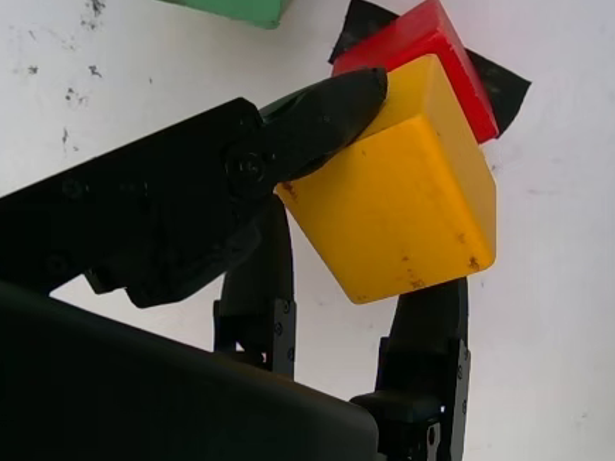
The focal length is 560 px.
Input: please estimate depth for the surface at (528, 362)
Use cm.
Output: 34.2 cm.
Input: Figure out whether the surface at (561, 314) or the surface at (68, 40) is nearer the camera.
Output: The surface at (68, 40).
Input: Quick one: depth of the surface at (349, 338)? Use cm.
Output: 35.0 cm.
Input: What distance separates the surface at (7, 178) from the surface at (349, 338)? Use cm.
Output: 21.6 cm.
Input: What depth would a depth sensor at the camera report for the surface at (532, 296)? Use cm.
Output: 30.9 cm.
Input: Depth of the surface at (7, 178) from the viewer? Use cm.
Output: 30.9 cm.
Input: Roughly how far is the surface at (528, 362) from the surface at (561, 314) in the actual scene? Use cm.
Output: 4.5 cm.
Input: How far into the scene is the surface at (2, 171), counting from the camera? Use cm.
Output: 30.6 cm.
